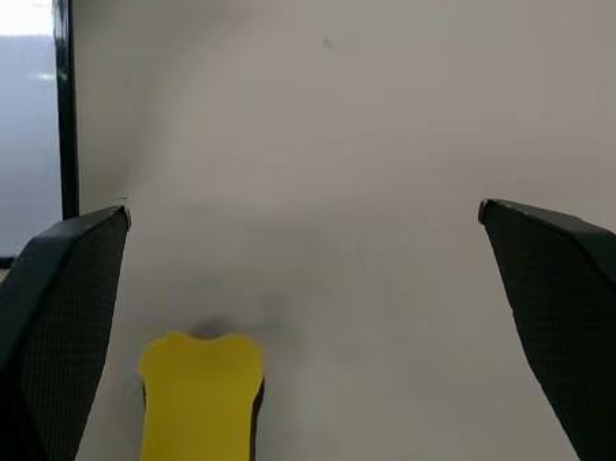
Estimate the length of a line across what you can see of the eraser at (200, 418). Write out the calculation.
True size ≈ 3.1 cm
Edges: (144, 416), (257, 421)
Apparent size = √((257 − 144)² + (421 − 416)²) = 113 px
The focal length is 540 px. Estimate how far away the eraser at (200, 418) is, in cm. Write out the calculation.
Depth = focal length × true size / apparent size = 540 × 3.1 / 113 = 14.8 cm
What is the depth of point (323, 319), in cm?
17.7
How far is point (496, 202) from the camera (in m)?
0.100
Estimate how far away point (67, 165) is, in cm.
16.5
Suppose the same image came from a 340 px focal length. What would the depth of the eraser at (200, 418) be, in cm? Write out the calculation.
Depth = focal length × true size / apparent size = 340 × 3.1 / 113 = 9.3 cm
